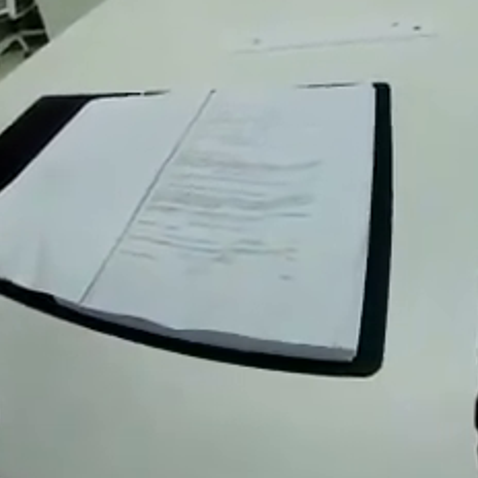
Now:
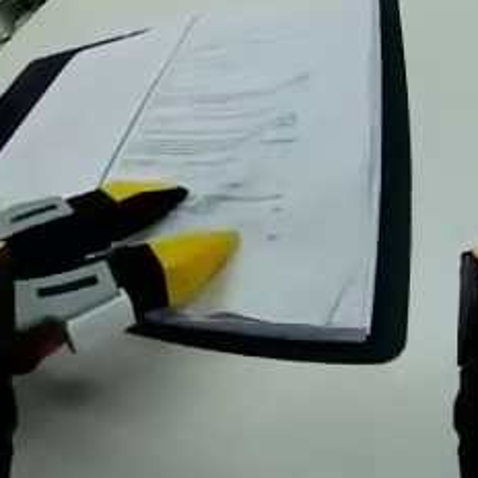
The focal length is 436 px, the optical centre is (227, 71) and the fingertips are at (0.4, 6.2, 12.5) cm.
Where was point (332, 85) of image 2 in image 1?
[337, 172]
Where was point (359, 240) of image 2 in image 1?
[351, 290]
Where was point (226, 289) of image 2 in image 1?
[242, 317]
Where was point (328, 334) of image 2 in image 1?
[325, 353]
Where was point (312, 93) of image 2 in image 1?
[320, 177]
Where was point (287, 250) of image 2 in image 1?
[295, 291]
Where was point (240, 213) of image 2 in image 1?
[256, 262]
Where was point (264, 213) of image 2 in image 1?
[279, 261]
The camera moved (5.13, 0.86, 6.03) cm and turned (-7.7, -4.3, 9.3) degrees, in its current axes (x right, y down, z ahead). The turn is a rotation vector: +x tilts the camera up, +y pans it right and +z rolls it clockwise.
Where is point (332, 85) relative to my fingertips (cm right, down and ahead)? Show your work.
Match in image 1: (337, 172)
Lens distortion: too large to triangulate
Depth ~ 27.2 cm
Right of the camera ~ 6.7 cm
Down from the camera ~ 0.9 cm
Offset = (right, down, depth) - fingertips = (6.7, 0.9, 27.2) - (0.4, 6.2, 12.5) = (6.3, -5.3, 14.7) cm
Is that point where the fingertips would close? no
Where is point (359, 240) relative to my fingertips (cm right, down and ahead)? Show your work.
Match in image 1: (351, 290)
Lens distortion: too large to triangulate
Depth ~ 17.9 cm
Right of the camera ~ 5.9 cm
Down from the camera ~ 7.6 cm
Offset = (right, down, depth) - fingertips = (5.9, 7.6, 17.9) - (0.4, 6.2, 12.5) = (5.5, 1.4, 5.4) cm
Is that point where the fingertips would close? no
